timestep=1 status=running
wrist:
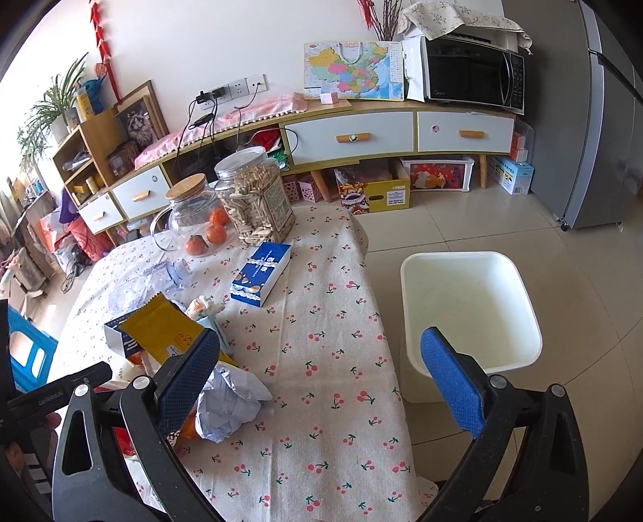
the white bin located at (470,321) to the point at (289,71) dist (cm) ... 115
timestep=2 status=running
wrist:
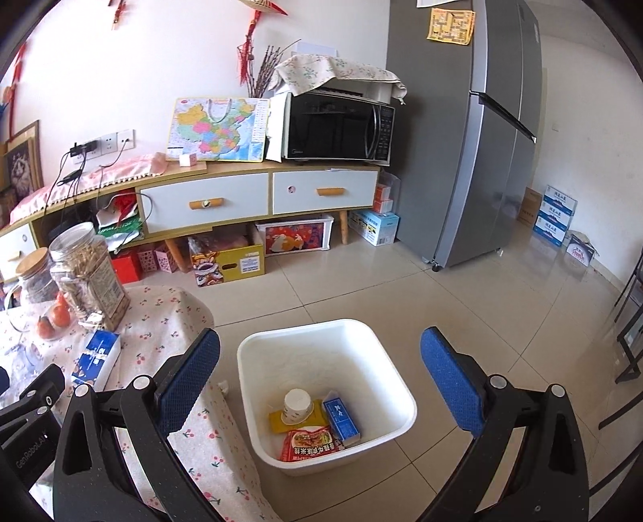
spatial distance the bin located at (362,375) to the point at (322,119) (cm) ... 80
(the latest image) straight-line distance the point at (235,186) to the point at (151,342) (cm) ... 67
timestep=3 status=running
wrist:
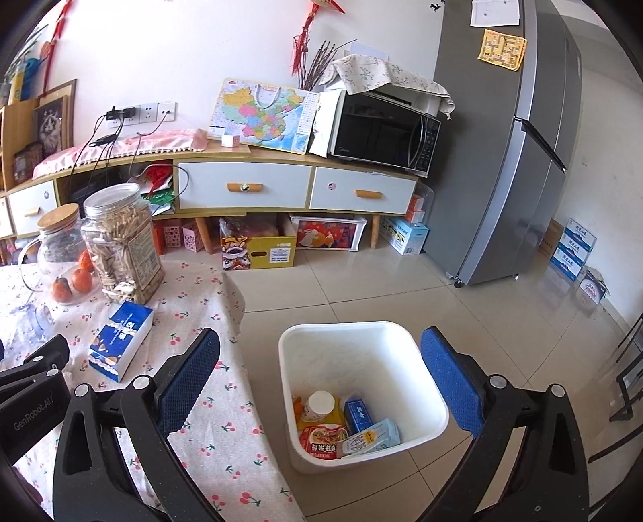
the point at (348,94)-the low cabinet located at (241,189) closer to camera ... point at (348,94)
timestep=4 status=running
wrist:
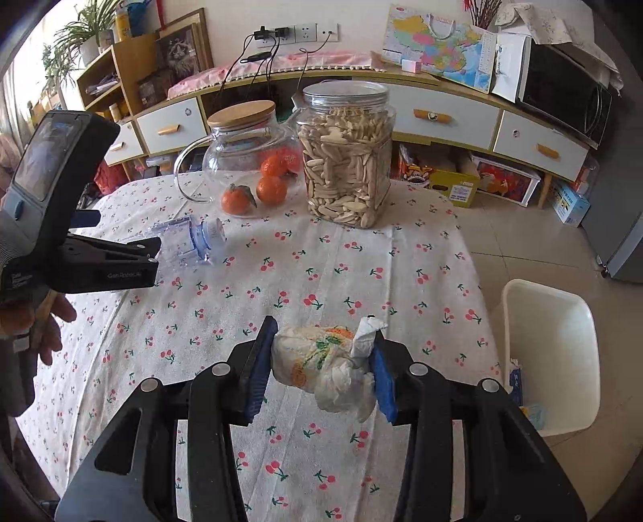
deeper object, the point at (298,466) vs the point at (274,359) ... point at (298,466)
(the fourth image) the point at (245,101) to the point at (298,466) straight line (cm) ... 98
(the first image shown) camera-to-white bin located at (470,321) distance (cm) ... 50
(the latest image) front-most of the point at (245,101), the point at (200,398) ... point at (200,398)
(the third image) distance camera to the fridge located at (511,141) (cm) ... 69
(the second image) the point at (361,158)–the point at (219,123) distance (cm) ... 60
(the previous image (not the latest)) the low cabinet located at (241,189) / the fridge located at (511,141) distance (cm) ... 107
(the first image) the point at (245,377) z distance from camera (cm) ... 21
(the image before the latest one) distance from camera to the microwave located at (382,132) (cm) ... 81
